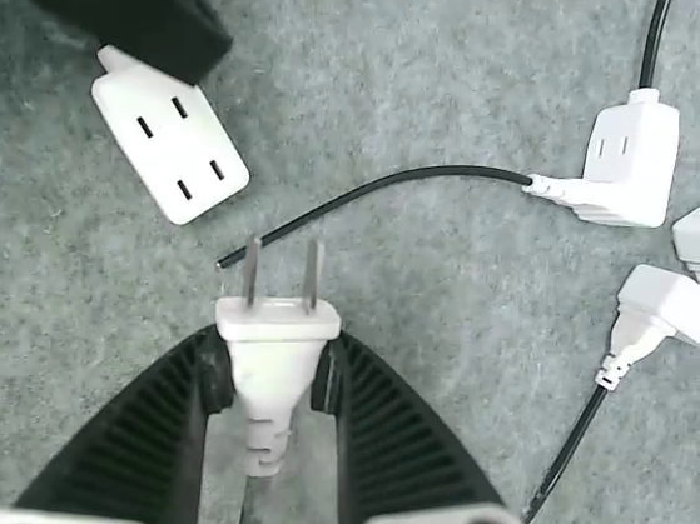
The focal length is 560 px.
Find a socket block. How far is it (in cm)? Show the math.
Pixel: (172, 148)
Endpoints: (121, 150), (205, 98)
Apparent size = sqrt((205 - 121)**2 + (150 - 98)**2) = 99 px
True size ~ 3.0 cm
Distance = focal length * true size / apparent size = 560 * 3.0 / 99 = 17.0 cm
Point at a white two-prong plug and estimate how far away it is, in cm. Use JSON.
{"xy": [276, 332], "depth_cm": 11.9}
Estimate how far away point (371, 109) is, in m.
0.21
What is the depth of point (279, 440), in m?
0.13
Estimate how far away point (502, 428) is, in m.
0.25
